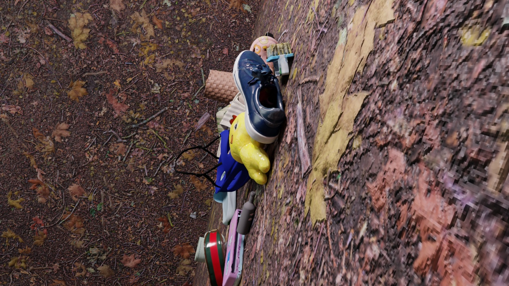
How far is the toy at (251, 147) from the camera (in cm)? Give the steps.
Edge pixels: (229, 121), (267, 181)
Real size parallel to the image plane: about 16.9 cm
Apparent size = sqrt((267 - 229)^2 + (181 - 121)^2) = 71 px
Focal length: about 360 px
Distance from the camera = focal length * real size / apparent size = 360 * 16.9 / 71 = 85.7 cm
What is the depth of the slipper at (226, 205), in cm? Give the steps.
Edge pixels: (225, 191), (225, 225)
Real size parallel to the image plane: about 12.6 cm
Apparent size = 225 - 191 = 34 px
Distance from the camera = focal length * real size / apparent size = 360 * 12.6 / 34 = 133.4 cm
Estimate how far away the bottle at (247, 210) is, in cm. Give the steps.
Edge pixels: (252, 191), (242, 234)
Real size parallel to the image plane: about 11.0 cm
Apparent size = sqrt((252 - 242)^2 + (234 - 191)^2) = 44 px
Distance from the camera = focal length * real size / apparent size = 360 * 11.0 / 44 = 90.0 cm
